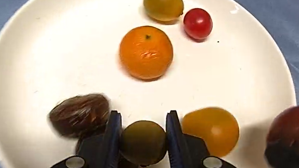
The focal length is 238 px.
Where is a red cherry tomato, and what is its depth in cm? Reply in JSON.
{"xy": [198, 23], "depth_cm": 21.8}
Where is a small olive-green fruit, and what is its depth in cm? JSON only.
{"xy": [144, 141], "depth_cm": 11.1}
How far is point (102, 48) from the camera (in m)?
0.216
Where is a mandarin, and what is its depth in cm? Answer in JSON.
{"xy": [146, 52], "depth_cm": 18.0}
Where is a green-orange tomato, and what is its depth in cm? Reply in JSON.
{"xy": [163, 2], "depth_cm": 22.2}
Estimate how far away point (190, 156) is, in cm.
8.6
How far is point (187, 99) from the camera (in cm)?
19.4
